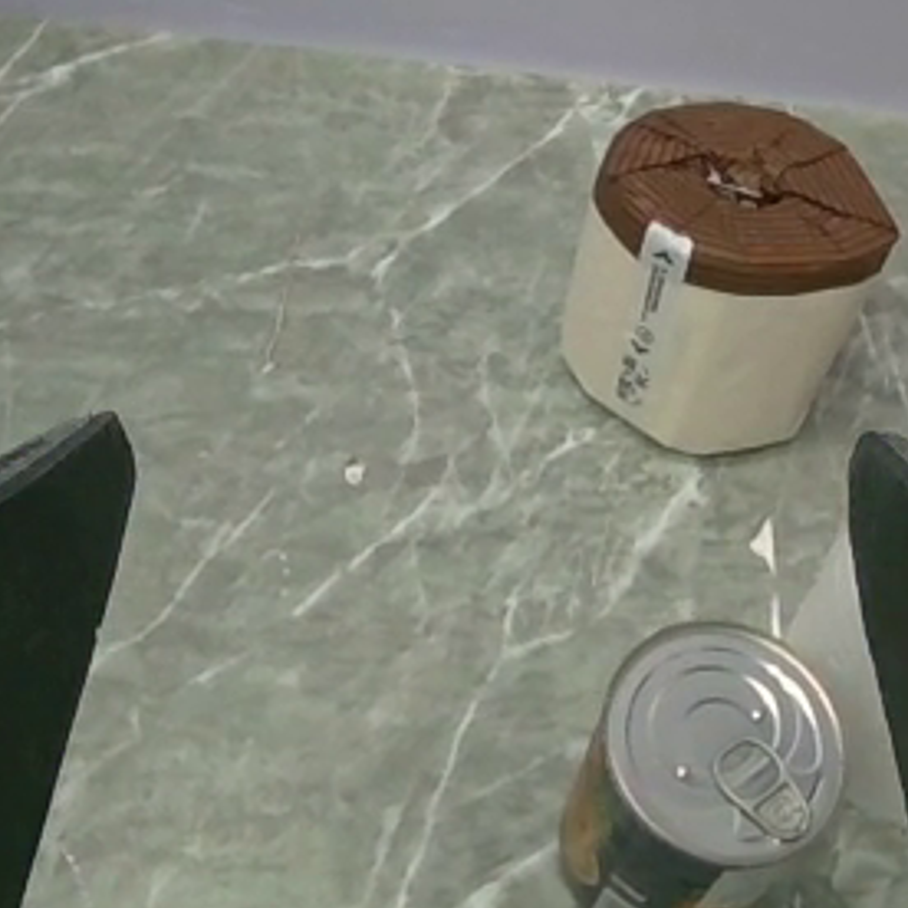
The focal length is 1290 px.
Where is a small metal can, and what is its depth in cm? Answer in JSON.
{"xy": [705, 791], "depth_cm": 37.2}
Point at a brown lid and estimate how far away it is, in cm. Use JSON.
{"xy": [784, 215], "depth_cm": 51.4}
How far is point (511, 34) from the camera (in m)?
0.71
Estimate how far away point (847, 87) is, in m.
0.73
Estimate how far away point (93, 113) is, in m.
0.67
